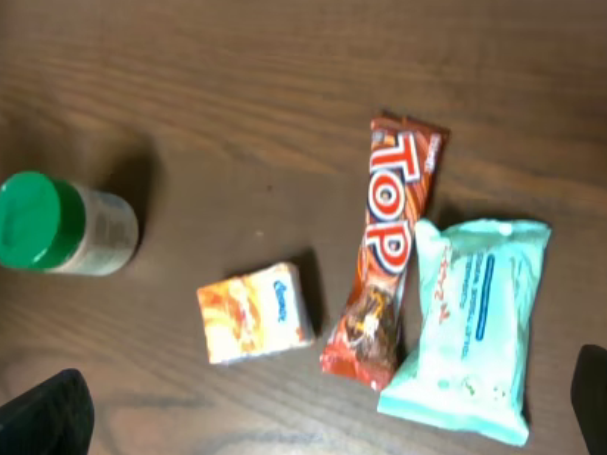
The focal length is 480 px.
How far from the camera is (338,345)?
0.989 feet

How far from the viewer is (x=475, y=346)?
0.867 feet

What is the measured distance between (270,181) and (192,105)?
0.100 metres

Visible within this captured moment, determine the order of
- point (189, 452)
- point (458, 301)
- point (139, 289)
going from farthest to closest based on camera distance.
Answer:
1. point (139, 289)
2. point (189, 452)
3. point (458, 301)

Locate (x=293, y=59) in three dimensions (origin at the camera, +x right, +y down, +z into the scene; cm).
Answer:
(-0.7, -13.0, 36.8)

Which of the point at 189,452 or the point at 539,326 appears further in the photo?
the point at 189,452

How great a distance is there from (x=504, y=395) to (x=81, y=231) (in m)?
0.286

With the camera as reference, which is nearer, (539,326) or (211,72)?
(539,326)

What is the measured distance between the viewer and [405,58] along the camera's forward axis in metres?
0.338

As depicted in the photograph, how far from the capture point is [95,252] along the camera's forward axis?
0.348m

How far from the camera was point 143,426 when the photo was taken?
0.362 metres

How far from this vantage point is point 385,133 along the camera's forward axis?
31.3 cm

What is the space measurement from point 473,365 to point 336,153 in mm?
169

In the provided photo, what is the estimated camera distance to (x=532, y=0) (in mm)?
314

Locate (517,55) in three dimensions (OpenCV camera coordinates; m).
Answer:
(0.143, -0.115, 0.312)

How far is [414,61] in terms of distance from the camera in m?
0.335

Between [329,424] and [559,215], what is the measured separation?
0.198m

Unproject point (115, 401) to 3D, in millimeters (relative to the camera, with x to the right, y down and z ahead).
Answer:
(-145, 134, 373)

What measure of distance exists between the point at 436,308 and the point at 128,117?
0.993 ft

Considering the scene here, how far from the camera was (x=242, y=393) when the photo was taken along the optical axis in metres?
0.340

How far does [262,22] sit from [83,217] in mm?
204

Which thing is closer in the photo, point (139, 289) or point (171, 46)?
point (139, 289)

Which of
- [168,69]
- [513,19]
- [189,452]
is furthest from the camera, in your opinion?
[168,69]
